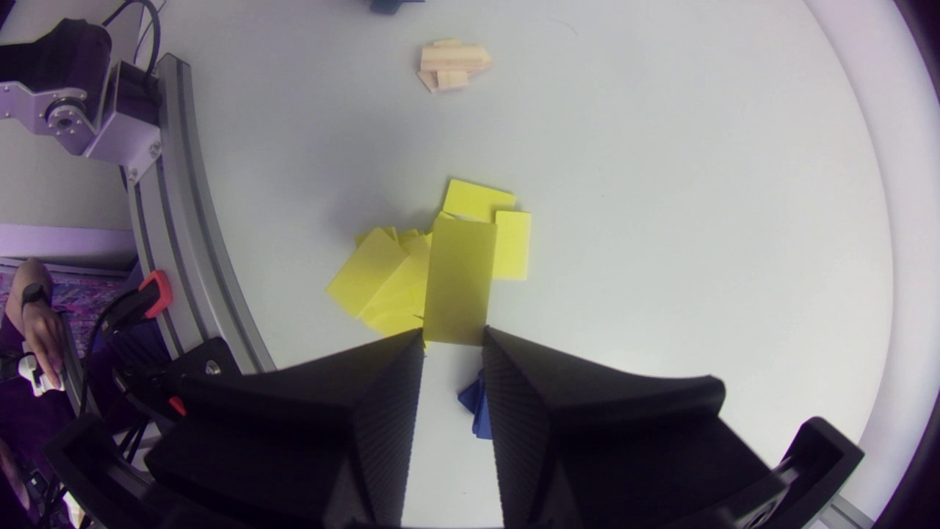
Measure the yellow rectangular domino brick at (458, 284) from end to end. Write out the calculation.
True span ≈ 4.7 cm
Opposite edges: (453, 342), (465, 220)
Apparent span = √((465 − 453)² + (342 − 220)²) = 123 px
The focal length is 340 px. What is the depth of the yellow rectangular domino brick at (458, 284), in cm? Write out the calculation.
Depth = focal length × true span ÷ apparent span = 340 × 4.7 ÷ 123 = 13.0 cm
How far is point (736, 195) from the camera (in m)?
0.202
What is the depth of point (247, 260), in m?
0.219
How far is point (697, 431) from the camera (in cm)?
4.8
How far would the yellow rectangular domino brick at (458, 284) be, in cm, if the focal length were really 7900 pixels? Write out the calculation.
Depth = focal length × true span ÷ apparent span = 7900 × 4.7 ÷ 123 = 301.9 cm
